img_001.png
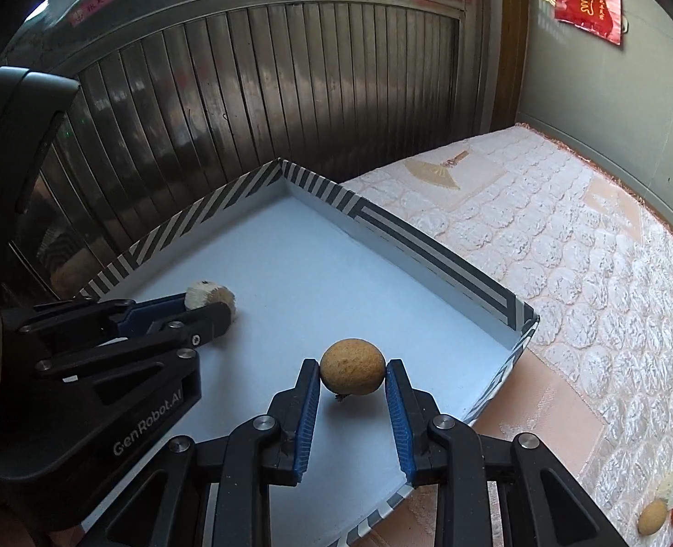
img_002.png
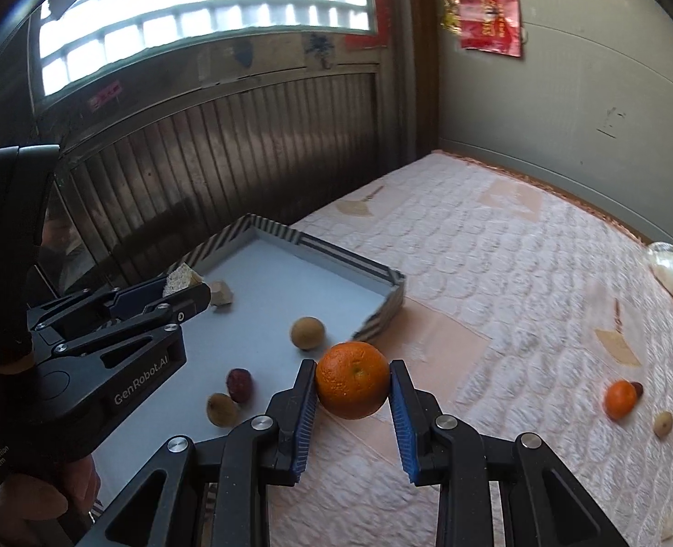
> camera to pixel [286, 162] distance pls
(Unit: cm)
47.2
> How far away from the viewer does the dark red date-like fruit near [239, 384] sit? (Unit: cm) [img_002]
19.1
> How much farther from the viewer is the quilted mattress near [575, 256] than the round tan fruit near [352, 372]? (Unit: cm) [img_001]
7.0
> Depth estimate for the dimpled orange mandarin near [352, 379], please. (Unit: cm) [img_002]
9.9
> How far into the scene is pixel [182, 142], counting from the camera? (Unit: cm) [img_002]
31.9
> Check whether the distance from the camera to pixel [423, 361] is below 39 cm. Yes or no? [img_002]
yes
